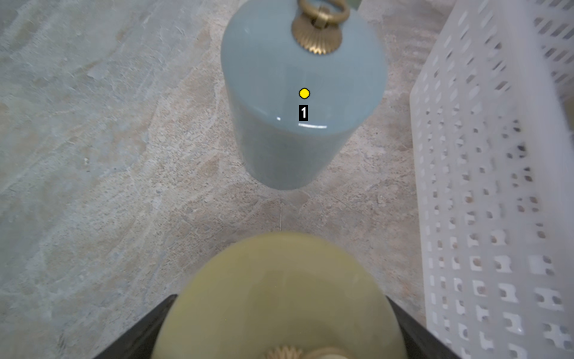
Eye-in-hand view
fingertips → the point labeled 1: 8.7 centimetres
